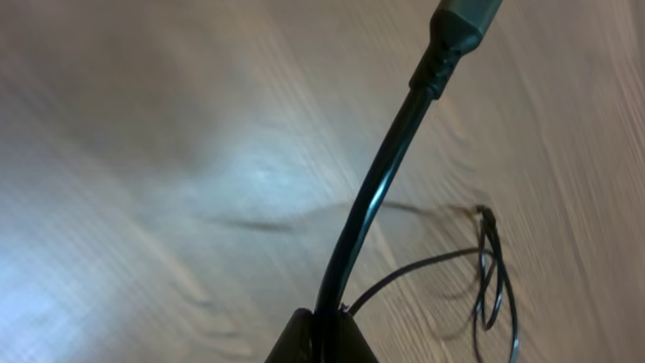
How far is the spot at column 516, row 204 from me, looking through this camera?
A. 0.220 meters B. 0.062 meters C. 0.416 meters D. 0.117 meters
C

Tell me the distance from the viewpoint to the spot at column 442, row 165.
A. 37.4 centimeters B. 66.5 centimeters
A

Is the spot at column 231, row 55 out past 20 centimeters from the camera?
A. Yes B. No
A

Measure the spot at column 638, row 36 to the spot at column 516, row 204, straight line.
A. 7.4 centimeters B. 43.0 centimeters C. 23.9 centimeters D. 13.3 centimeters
C

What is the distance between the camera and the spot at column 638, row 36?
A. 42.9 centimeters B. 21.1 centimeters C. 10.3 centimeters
A

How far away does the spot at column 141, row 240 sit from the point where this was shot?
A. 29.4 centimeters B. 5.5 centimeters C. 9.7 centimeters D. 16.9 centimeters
A

